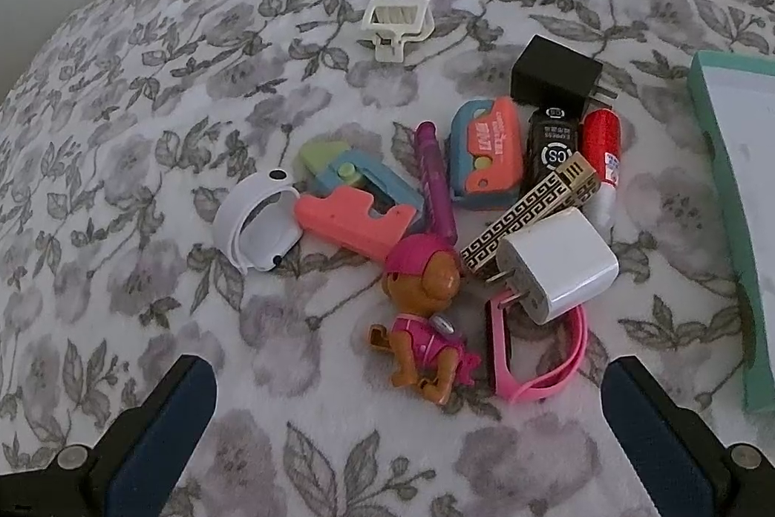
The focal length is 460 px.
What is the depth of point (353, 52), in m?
0.35
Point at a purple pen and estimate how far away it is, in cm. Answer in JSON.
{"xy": [435, 186], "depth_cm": 25.3}
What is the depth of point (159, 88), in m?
0.39
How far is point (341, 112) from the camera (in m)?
0.32
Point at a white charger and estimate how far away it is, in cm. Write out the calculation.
Pixel: (554, 263)
Endpoints: (534, 223), (579, 305)
Size in the image = sqrt((579 - 534)**2 + (305 - 223)**2) = 94 px
Physical size ~ 4.2 cm
Distance from the camera = focal length * physical size / size in the image = 460 * 4.2 / 94 = 20.6 cm
